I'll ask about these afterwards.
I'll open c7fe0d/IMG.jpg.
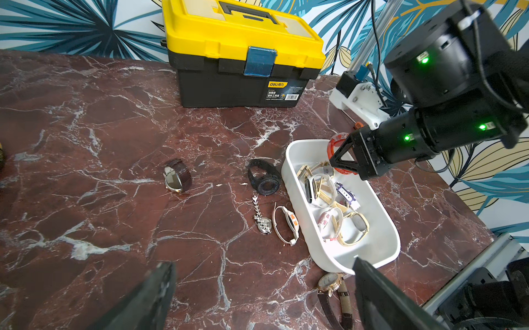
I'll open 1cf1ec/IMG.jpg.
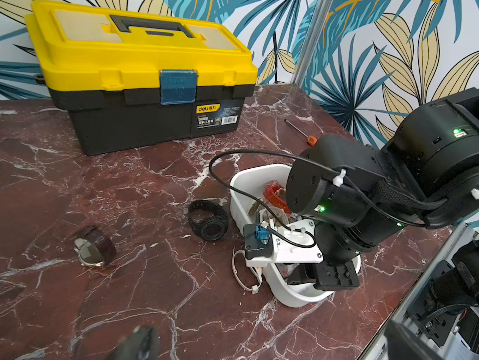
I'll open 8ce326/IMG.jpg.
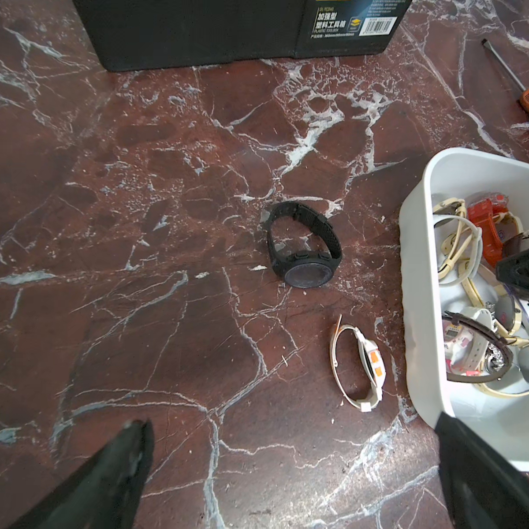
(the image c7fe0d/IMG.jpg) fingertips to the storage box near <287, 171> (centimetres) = 28.0
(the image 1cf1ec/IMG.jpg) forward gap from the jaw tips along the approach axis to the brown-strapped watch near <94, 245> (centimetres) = 17.2
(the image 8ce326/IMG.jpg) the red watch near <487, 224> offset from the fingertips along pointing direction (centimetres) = 21.5
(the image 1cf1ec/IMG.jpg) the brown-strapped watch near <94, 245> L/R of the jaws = left
